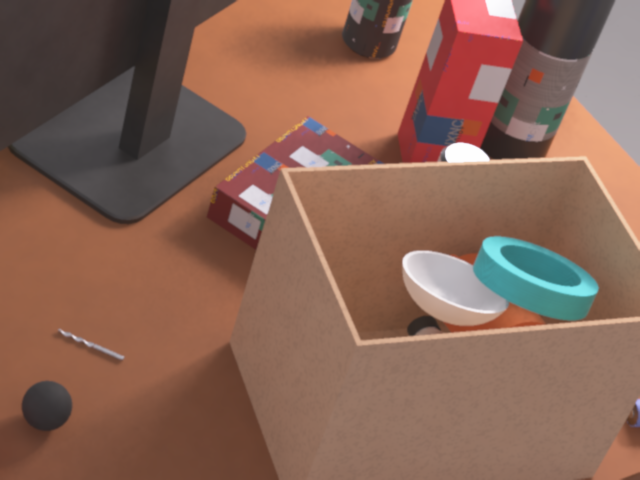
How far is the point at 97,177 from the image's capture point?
5.181 ft

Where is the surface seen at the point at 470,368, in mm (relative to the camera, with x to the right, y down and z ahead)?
(121, 104, 1271)

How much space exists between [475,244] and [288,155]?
24.7cm

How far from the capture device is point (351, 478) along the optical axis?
133.3 centimetres

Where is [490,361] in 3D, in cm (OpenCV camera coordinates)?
(13.8, 9.8, 127.2)

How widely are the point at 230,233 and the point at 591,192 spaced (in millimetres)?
371

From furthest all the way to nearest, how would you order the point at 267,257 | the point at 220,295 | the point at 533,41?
the point at 533,41
the point at 220,295
the point at 267,257

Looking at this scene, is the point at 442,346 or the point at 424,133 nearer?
the point at 442,346

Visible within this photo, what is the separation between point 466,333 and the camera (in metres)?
1.239

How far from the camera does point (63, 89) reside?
145.2cm

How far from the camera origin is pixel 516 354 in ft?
4.190

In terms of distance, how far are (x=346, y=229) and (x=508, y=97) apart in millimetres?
393

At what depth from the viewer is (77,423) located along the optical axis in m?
1.364

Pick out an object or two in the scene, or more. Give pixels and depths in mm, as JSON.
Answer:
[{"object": "monitor", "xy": [100, 128], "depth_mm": 1634}]

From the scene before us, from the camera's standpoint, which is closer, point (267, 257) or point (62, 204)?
point (267, 257)

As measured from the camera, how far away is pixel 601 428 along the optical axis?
4.605 feet

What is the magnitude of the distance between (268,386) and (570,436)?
27.1 cm

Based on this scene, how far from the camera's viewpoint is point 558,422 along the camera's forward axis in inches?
54.06
